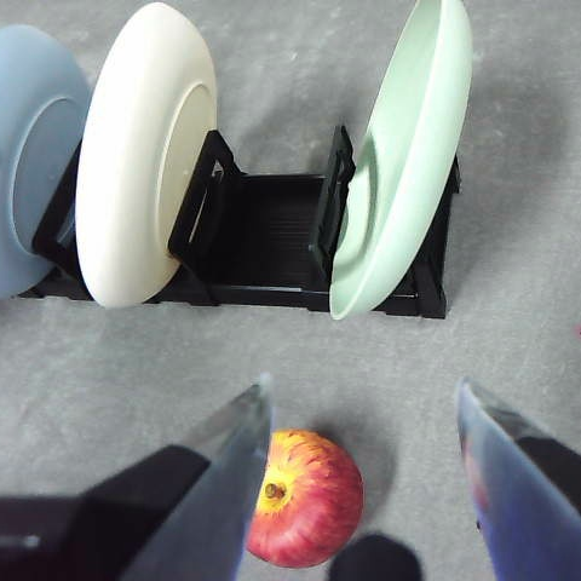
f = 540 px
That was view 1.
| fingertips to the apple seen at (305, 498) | 18 cm |
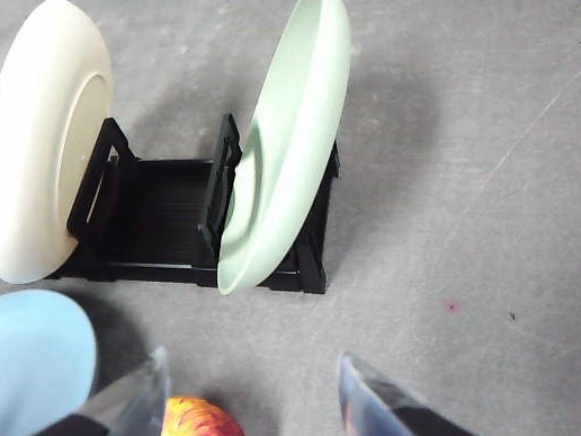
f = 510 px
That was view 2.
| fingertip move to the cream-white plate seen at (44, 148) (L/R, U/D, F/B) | 12 cm left, 3 cm up, 18 cm forward |
